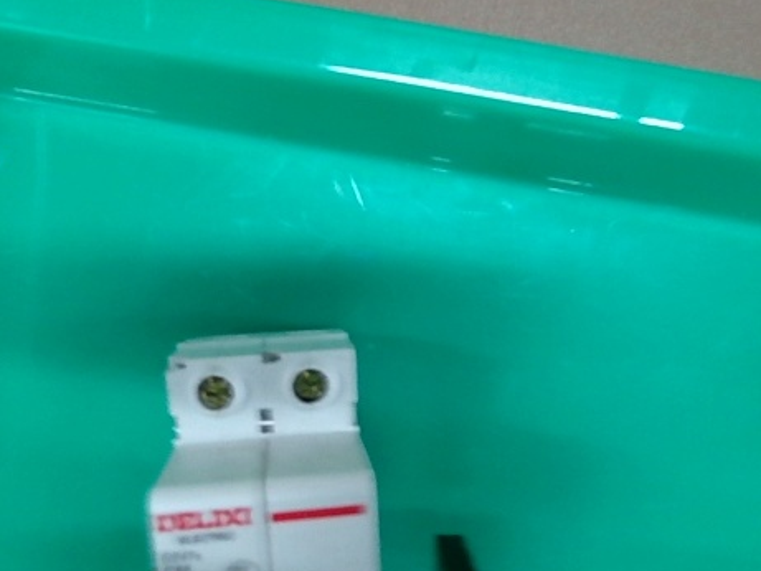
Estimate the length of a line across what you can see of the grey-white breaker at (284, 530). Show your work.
Physical size: about 4.0 cm
Edge pixels: (151, 538), (378, 526)
Size in pixels = sqrt((378 - 151)^2 + (538 - 526)^2) = 227 px
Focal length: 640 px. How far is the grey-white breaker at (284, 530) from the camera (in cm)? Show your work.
Depth = focal length * physical size / size in pixels = 640 * 4.0 / 227 = 11.3 cm
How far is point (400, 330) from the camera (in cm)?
16.3
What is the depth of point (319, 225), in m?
0.160
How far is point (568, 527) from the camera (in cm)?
16.9
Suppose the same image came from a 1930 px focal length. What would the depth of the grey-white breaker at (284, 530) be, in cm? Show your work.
Depth = focal length * physical size / size in pixels = 1930 * 4.0 / 227 = 34.0 cm
